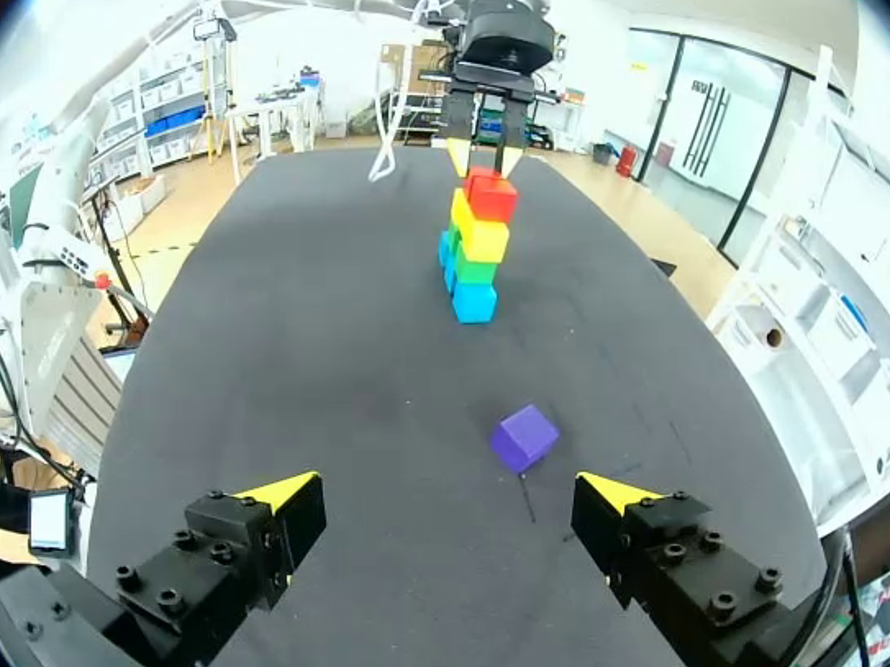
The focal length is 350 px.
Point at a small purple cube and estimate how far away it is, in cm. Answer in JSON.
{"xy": [525, 435], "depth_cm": 21.1}
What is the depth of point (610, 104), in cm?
343.5
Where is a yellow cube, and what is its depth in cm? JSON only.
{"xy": [485, 238], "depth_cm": 26.7}
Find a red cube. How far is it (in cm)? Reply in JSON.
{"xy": [492, 195], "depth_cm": 25.4}
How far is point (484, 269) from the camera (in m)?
0.287
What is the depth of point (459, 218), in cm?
30.4
